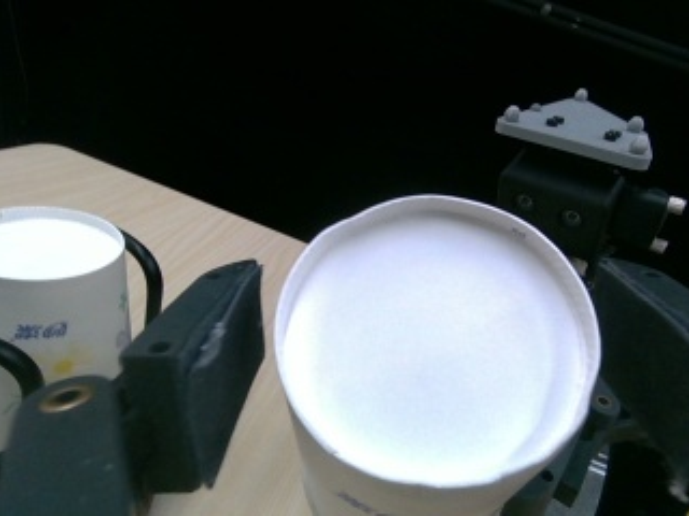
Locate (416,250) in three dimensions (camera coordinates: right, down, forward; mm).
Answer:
(13, -1, 81)

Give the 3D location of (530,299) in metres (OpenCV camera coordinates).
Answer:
(0.031, 0.007, 0.075)

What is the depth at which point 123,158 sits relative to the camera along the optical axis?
1.281 meters

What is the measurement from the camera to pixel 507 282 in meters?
0.076

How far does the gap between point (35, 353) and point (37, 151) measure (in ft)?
1.596

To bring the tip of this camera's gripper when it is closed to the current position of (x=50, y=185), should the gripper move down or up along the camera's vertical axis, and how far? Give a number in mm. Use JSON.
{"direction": "up", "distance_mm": 82}

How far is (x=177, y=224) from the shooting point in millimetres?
506

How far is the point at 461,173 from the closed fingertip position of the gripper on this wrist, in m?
0.963

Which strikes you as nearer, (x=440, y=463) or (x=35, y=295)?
(x=440, y=463)

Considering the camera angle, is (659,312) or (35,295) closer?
(659,312)

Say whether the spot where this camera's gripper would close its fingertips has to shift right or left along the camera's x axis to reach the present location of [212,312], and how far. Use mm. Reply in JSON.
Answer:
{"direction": "left", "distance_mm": 40}

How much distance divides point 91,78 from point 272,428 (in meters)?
1.228

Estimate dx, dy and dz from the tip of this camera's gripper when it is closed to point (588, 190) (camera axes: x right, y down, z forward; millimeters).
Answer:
(67, -31, 45)

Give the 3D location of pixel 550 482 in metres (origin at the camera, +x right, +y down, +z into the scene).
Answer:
(0.050, 0.055, 0.110)

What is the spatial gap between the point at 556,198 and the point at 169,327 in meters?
0.140

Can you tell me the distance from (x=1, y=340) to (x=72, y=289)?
0.083 ft

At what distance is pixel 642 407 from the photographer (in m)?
0.077

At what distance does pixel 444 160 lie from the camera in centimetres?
102.4

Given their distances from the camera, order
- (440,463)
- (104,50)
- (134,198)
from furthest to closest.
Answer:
(104,50) → (134,198) → (440,463)

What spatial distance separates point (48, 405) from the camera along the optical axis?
0.066m

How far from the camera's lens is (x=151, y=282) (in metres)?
0.214

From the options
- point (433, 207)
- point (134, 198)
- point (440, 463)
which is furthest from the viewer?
point (134, 198)

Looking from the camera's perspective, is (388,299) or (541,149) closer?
(388,299)

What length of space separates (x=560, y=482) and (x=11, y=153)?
621mm

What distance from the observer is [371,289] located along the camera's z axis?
79 mm

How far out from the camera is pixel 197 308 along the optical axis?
81 mm

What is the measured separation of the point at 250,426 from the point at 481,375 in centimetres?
26.5
